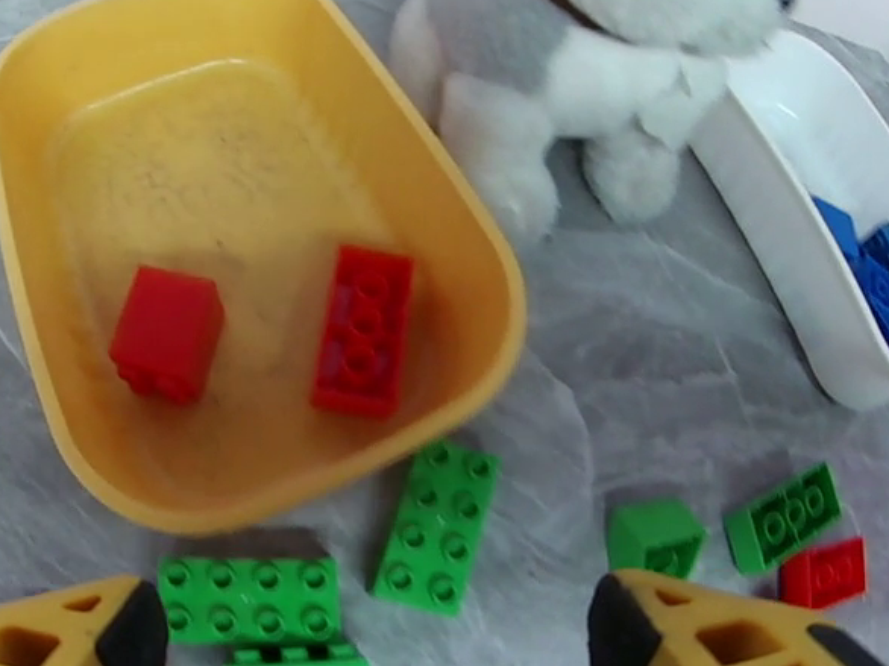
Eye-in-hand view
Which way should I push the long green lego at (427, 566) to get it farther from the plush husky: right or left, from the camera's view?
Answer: left
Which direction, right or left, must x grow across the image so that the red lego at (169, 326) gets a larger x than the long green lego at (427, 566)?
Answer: left
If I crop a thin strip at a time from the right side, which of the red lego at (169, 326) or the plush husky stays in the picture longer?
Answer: the red lego
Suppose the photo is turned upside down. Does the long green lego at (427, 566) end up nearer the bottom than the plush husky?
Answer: no
